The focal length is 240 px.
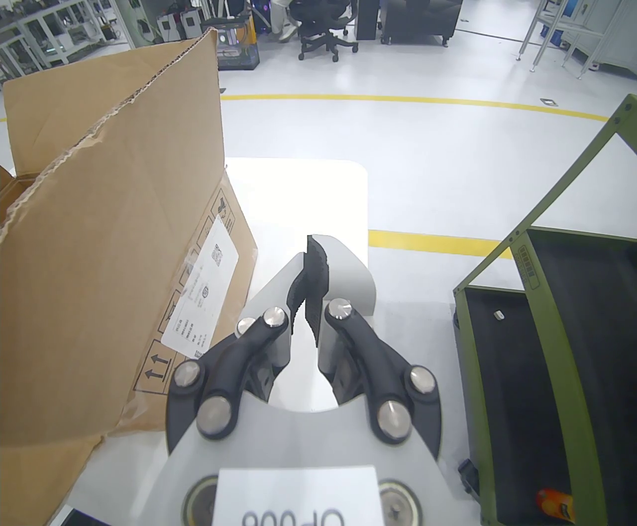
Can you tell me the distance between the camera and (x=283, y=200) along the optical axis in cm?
44.0

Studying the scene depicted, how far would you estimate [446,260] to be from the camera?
1.050 metres

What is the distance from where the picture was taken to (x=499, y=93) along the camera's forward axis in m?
1.872

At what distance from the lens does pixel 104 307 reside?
0.347 feet

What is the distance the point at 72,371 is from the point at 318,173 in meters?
0.453

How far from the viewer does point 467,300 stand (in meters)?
0.820

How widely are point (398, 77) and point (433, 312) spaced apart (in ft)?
7.333

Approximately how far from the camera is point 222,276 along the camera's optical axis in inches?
10.49

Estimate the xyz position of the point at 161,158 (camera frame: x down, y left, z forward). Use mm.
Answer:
(-53, 77, 127)

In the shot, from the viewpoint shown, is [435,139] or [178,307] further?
[435,139]

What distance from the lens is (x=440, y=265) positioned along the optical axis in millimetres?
1036

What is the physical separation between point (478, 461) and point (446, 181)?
4.176 feet

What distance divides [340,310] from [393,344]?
89.9 cm

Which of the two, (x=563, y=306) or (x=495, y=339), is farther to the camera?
(x=495, y=339)

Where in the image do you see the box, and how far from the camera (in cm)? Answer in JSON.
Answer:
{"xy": [109, 224], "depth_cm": 9.9}

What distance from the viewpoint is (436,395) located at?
66mm

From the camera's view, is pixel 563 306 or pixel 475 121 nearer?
pixel 563 306

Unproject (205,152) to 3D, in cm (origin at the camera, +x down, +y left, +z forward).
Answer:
(-8.1, 7.7, 18.2)
